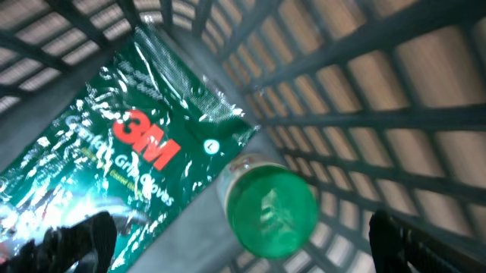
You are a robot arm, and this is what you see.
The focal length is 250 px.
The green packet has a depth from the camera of 221 millimeters.
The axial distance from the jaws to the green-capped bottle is 61 millimeters.
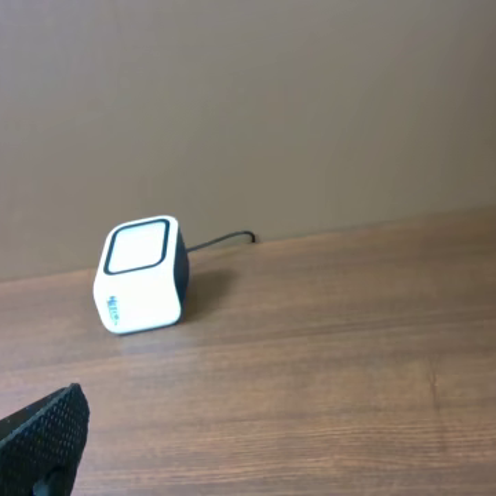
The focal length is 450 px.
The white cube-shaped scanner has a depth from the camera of 468 millimeters.
